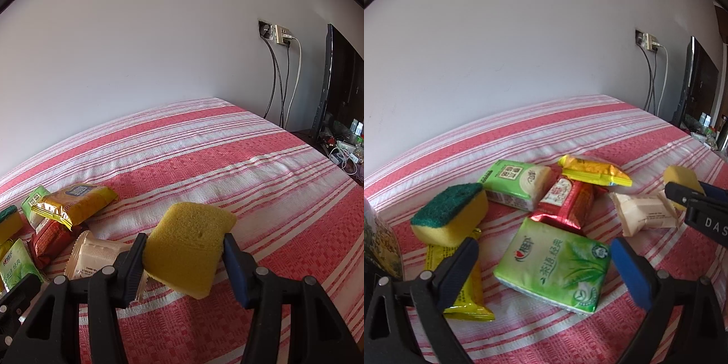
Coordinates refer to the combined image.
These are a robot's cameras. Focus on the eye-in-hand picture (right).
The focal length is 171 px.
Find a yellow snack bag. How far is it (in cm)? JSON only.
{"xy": [593, 171], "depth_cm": 13.8}
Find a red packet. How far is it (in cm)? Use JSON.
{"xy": [567, 204], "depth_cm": 13.9}
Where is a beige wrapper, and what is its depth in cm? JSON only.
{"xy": [644, 214], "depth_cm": 12.9}
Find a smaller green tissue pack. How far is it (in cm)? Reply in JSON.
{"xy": [518, 186], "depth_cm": 15.6}
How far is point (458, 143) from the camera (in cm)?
29.1
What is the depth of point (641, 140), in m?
0.260
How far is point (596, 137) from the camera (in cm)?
26.7
